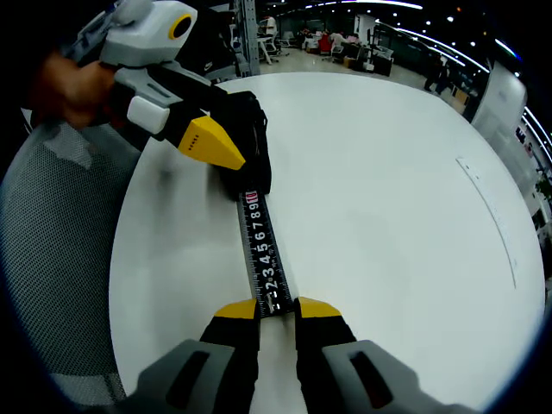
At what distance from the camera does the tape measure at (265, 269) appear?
12.7 centimeters.
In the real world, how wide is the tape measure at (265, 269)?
2.6 centimeters.
